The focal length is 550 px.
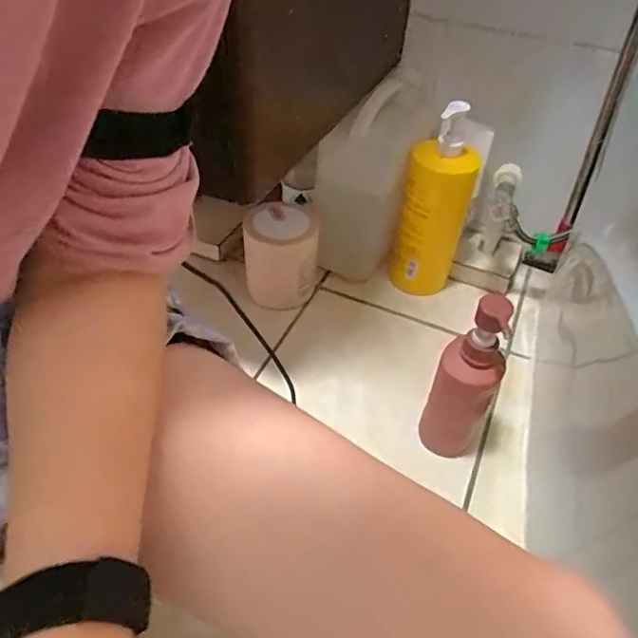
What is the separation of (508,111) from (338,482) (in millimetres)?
886

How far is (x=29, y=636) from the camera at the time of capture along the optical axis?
0.194 metres

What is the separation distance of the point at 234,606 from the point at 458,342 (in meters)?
0.396

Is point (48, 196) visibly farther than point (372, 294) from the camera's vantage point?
No

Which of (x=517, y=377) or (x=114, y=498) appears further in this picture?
(x=517, y=377)

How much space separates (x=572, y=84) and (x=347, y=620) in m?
0.863

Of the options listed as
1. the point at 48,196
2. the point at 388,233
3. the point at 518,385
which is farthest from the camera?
the point at 388,233

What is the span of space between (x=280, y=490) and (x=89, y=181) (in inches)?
6.28

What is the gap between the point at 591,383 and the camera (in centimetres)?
68.5

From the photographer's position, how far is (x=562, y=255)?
32.13 inches

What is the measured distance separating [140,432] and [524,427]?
59.8cm

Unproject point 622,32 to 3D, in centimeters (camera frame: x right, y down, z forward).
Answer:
(37.5, -35.3, 68.2)

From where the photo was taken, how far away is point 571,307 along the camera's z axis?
84.1cm

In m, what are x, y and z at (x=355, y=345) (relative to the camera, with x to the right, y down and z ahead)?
(0.056, 0.040, 0.842)

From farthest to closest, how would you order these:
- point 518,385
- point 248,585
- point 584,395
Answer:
1. point 518,385
2. point 584,395
3. point 248,585

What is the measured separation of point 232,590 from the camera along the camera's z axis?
256mm

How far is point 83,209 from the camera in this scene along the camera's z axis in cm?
23.8

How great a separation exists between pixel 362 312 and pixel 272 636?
2.158ft

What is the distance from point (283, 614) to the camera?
24.6 cm

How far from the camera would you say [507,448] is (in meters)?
0.712

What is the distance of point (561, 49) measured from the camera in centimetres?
77.6

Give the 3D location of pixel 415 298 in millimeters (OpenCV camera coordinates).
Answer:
(151, -32, 863)

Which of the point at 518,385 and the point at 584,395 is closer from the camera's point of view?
the point at 584,395
